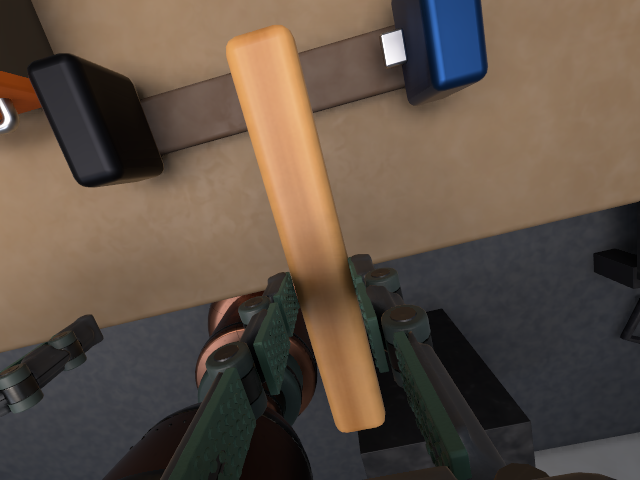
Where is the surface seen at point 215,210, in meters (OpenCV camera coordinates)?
(-0.169, -0.048, 0.503)

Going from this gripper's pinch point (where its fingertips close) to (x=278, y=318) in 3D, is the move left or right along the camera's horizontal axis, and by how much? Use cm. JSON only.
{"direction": "left", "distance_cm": 2.1}

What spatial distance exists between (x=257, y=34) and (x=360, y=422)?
23.5cm

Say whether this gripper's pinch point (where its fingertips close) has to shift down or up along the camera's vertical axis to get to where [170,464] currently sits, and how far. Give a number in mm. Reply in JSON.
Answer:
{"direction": "down", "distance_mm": 22}

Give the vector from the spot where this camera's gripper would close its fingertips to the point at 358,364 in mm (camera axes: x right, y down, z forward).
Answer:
(23, 47, 27)

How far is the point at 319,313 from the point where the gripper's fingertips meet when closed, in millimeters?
23

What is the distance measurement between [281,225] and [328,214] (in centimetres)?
2.7

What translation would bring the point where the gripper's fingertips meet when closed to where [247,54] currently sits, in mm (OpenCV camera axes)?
(-37, -121, -17)

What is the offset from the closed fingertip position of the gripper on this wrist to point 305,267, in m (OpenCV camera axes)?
(-0.010, -0.015, 0.011)

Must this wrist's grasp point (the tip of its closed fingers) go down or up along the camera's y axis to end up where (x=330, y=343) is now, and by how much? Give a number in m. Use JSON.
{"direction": "down", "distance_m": 0.033}

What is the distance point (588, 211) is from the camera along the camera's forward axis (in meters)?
0.499

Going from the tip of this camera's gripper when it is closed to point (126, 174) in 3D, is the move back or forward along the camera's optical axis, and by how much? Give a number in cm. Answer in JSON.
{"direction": "forward", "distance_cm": 20.4}

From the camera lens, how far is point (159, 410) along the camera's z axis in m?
1.560

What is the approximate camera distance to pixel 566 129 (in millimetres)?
466

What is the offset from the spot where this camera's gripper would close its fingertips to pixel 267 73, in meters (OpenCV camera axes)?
(-0.027, -0.113, -0.015)

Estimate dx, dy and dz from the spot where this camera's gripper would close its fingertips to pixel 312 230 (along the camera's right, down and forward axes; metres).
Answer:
(-0.006, -0.037, 0.005)

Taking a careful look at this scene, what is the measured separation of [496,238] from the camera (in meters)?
1.312

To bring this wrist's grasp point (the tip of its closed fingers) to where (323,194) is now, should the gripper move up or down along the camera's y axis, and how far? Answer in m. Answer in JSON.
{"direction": "up", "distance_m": 0.056}

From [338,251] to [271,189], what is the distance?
0.167ft

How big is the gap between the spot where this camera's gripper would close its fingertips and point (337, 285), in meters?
0.017
